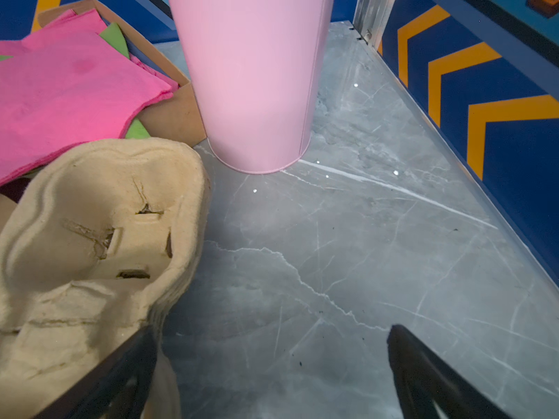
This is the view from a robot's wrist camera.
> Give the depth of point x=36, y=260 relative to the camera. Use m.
0.122 metres
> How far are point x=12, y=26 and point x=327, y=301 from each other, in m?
0.499 metres
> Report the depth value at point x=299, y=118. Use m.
0.175 metres
